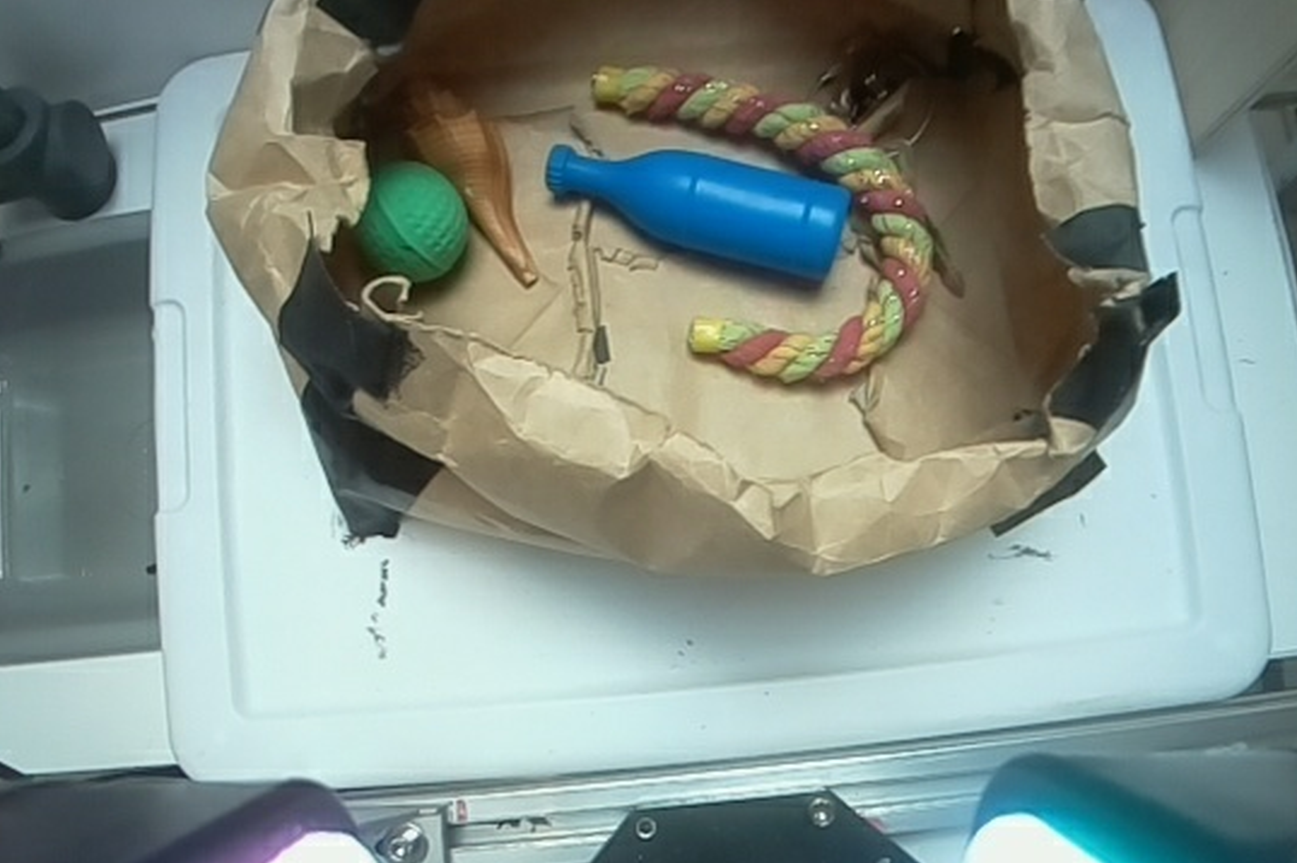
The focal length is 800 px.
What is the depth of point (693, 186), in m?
0.288
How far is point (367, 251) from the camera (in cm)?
28.4
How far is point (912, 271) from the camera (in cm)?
28.8
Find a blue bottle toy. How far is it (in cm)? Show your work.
Position in the image: (700, 208)
Edge pixels: (548, 168), (839, 238)
Size in the image = √((839 − 548)² + (238 − 168)²) = 299 px
Actual size ≈ 11.4 cm
Depth = focal length × actual size / size in the image = 800 × 11.4 / 299 = 30.5 cm
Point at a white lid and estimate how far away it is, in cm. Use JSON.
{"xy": [712, 659], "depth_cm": 29.4}
